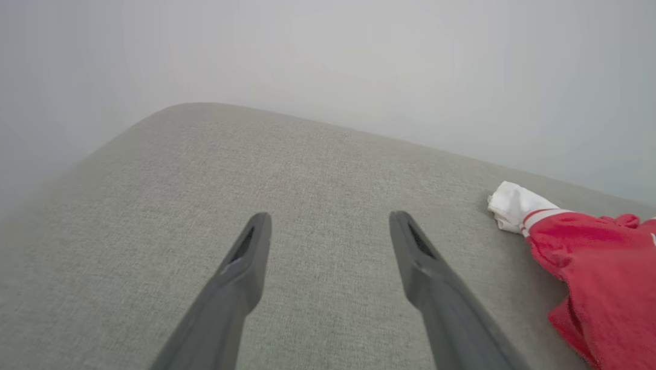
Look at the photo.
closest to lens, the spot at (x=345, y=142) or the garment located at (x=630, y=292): The garment located at (x=630, y=292)
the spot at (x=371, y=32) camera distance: 498 millimeters
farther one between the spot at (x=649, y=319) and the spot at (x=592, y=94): The spot at (x=592, y=94)
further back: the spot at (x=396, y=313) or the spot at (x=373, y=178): The spot at (x=373, y=178)
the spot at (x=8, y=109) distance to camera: 561 millimeters
